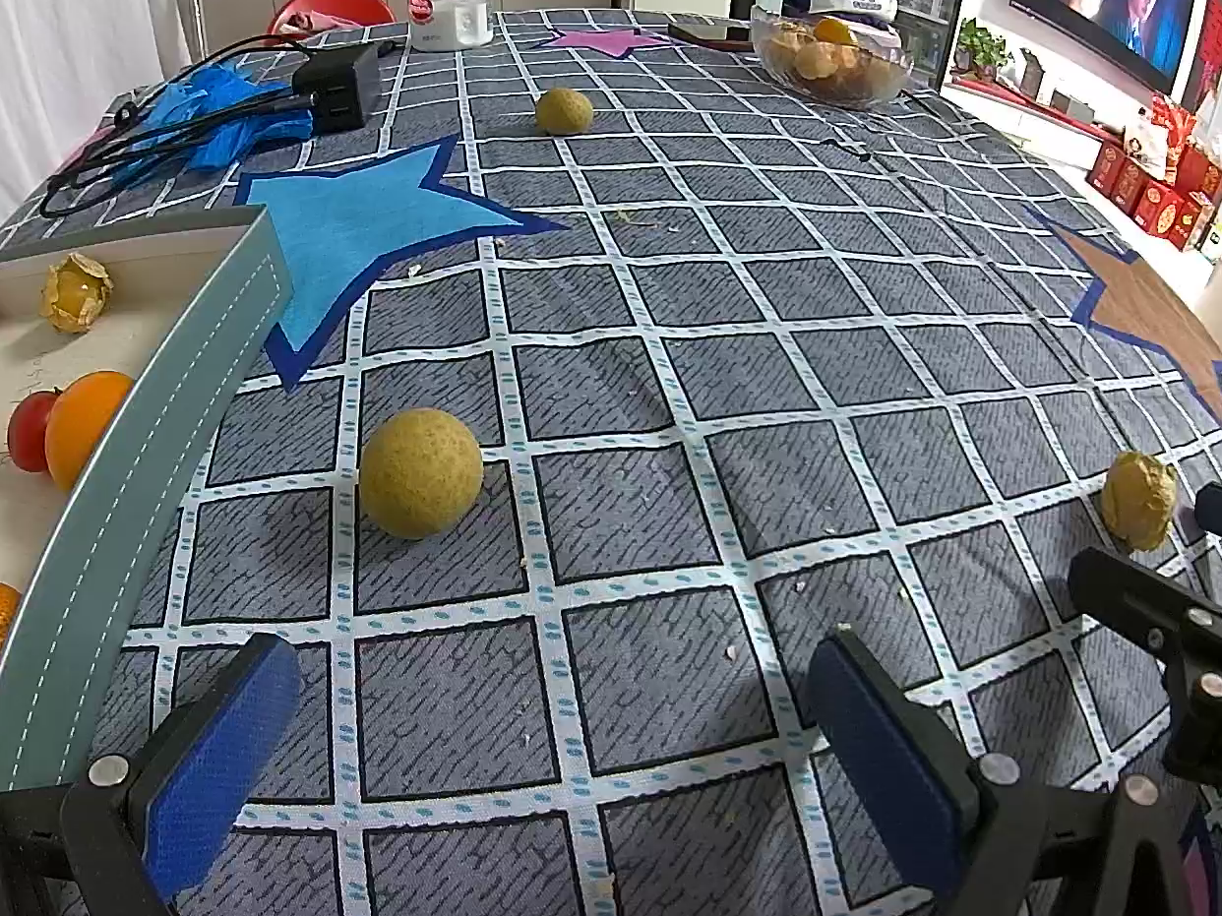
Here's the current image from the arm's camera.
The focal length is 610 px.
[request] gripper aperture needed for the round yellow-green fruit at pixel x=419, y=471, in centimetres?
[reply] About 2.5 cm across.
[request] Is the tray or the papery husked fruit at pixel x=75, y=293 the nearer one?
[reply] The tray is in front.
